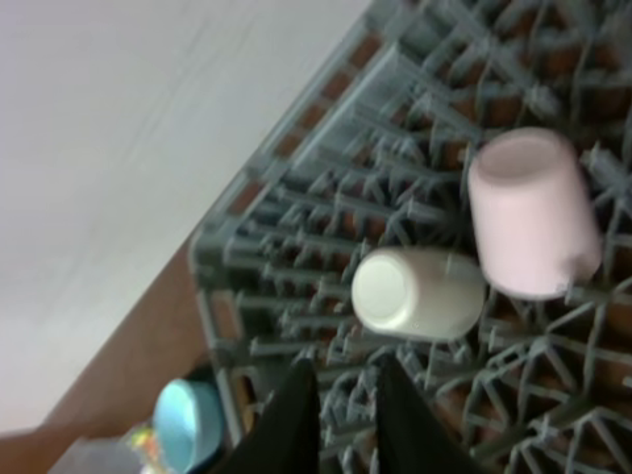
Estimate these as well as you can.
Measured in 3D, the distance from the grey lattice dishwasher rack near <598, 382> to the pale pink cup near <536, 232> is 13.2 cm.
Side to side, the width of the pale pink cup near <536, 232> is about 6.5 cm.
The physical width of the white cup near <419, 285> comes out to 6.3 cm.
